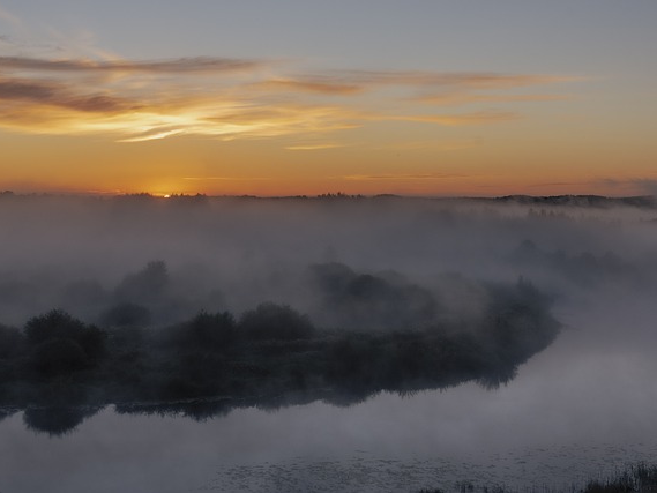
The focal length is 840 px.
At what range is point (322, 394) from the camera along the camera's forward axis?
43.3 meters

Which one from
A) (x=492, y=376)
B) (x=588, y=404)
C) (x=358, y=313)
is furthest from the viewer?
(x=358, y=313)

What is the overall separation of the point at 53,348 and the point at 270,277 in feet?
123

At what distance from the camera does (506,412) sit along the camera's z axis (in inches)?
1572

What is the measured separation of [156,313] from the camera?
6263 centimetres

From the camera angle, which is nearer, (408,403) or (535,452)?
(535,452)

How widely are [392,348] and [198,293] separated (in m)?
25.6

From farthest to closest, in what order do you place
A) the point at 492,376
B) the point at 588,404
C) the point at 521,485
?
the point at 492,376, the point at 588,404, the point at 521,485

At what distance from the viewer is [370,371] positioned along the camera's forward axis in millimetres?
47286

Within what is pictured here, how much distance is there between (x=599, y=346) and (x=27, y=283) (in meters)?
48.2

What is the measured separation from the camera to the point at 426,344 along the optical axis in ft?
168

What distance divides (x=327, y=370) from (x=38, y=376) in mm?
15119

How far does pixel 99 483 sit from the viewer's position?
29.4 m

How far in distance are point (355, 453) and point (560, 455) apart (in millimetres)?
7916

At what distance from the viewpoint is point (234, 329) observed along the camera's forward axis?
50.9 m

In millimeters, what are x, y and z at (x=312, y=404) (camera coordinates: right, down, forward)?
(-799, 7817, 41592)

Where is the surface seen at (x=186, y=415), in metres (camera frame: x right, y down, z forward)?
(-6.65, 7.90, 39.42)

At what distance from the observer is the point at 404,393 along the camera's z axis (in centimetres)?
4435

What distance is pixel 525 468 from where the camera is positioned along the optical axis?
30.8 metres

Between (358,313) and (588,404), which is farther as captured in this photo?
(358,313)

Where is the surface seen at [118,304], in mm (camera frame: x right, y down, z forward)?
(-15599, 4290, 62468)

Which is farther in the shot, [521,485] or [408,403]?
[408,403]

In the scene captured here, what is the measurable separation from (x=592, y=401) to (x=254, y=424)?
17.2m
